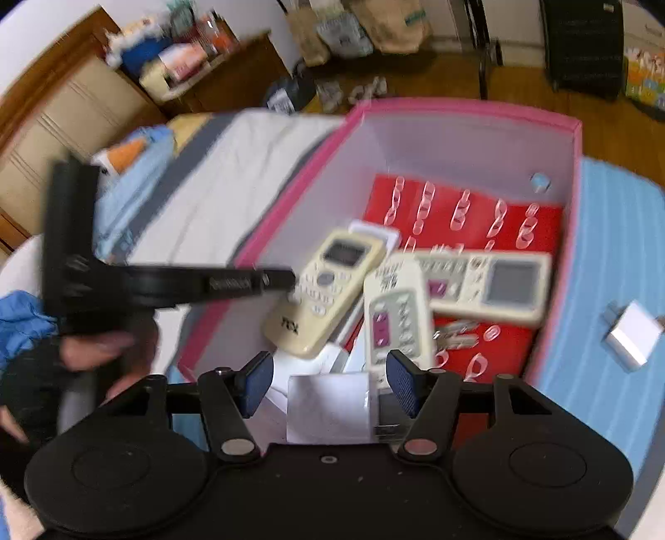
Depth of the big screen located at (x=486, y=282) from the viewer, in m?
0.204

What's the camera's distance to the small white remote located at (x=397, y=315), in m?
0.224

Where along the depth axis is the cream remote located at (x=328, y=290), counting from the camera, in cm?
25.6

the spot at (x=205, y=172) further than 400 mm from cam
yes

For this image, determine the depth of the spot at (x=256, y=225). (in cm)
40.1

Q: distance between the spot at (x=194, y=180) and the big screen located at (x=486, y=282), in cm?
55.4

